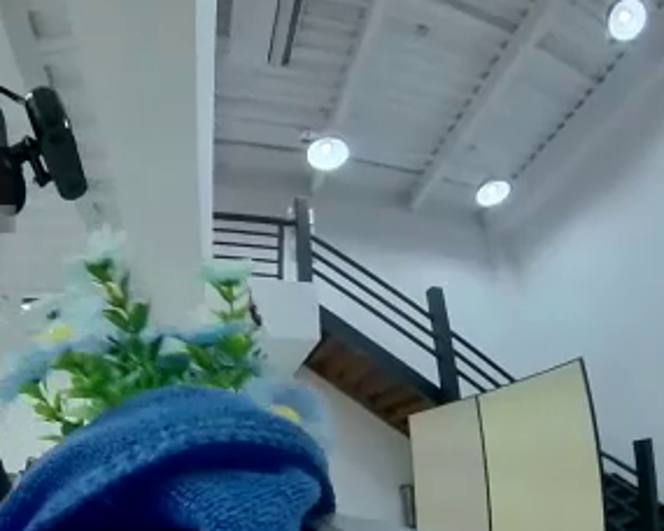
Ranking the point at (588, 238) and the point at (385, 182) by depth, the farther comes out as the point at (385, 182).
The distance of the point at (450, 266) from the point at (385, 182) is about 1.83 m.
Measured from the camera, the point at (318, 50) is 4.39 m away.
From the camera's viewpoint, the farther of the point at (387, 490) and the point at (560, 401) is the point at (387, 490).
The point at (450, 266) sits 6.05 m from the camera.
